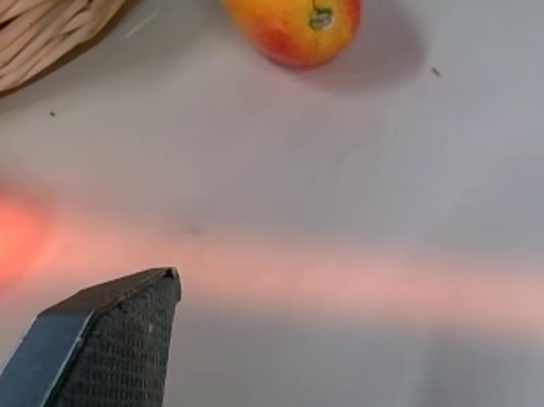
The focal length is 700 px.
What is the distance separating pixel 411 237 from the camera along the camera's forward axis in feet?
0.689

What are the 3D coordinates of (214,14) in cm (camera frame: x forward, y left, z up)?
(31.0, 2.4, 8.1)

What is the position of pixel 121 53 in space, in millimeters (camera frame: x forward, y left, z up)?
(295, 60, 60)

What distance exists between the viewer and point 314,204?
0.742 ft

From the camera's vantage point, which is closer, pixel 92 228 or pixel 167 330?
pixel 167 330

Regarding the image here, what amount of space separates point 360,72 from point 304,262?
0.321ft

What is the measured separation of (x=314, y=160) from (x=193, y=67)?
7.4 cm

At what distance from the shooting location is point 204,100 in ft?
0.887

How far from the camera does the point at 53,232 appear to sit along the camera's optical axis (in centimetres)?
22.7

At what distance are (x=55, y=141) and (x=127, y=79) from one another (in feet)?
0.130

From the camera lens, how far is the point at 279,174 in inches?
9.37

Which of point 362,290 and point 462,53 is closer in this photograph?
point 362,290

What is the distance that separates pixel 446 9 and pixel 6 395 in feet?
0.899

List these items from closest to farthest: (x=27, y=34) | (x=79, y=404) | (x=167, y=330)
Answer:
(x=79, y=404) < (x=167, y=330) < (x=27, y=34)

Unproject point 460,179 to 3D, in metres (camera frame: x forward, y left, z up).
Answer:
(0.226, -0.063, 0.008)

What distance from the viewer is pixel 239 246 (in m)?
0.216

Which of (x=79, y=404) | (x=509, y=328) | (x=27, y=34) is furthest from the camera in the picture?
(x=27, y=34)

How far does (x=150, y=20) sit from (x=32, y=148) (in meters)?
0.083

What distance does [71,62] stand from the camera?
0.962 ft

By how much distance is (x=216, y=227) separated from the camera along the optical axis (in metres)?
0.223

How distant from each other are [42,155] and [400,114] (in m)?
0.129

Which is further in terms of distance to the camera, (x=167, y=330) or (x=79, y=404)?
(x=167, y=330)

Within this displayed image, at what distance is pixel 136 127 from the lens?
0.262 metres
